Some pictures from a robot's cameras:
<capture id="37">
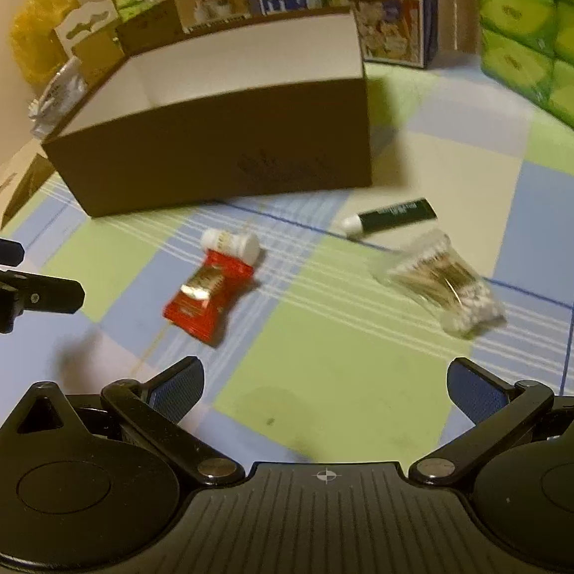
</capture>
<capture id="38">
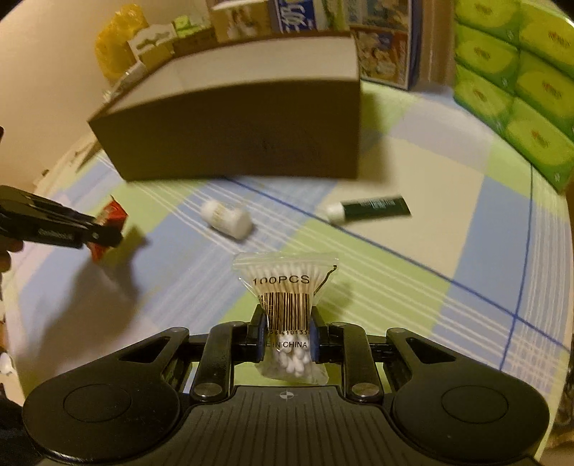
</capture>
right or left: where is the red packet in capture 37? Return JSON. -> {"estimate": "left"}
